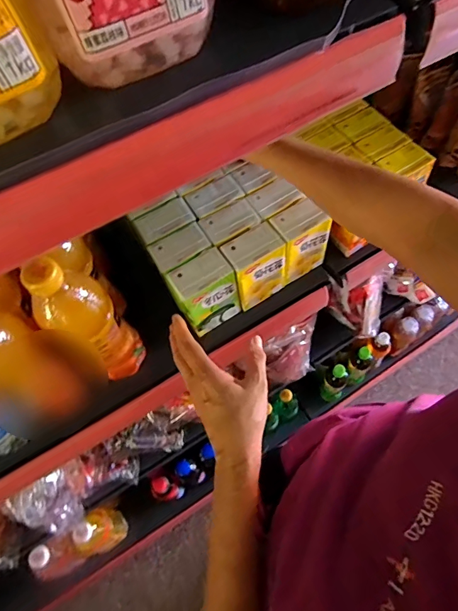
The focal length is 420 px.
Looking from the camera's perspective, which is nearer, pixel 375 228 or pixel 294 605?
pixel 294 605

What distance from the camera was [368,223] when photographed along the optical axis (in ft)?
1.296

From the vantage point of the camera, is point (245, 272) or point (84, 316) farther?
point (245, 272)

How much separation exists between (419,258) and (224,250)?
20.6 cm

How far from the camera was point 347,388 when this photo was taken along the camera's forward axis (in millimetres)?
1282

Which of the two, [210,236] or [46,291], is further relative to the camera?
[210,236]

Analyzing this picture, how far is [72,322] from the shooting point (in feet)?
1.287

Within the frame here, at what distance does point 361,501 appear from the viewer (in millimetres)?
291

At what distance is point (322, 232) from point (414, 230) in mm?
145

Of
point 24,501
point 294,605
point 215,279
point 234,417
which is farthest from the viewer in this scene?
point 24,501

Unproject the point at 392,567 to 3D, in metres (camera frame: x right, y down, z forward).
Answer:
(0.096, 0.152, 0.243)

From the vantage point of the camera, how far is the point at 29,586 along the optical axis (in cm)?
124.3

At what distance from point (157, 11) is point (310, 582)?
0.332m

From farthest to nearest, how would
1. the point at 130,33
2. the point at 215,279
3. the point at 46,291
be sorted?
the point at 215,279
the point at 46,291
the point at 130,33

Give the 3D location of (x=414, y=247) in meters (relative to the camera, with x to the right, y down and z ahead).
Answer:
(0.169, -0.053, 0.365)

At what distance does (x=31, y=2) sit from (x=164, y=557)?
145.7 cm

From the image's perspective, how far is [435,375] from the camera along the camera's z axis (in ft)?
4.735

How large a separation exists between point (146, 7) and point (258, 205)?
307 mm

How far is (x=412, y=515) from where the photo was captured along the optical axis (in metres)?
0.246

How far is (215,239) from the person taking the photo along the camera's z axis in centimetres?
47.8

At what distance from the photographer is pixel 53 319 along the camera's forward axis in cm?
38.2

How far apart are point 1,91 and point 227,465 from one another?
0.325 m

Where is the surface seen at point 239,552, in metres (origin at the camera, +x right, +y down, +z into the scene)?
(0.010, 0.209, 0.366)
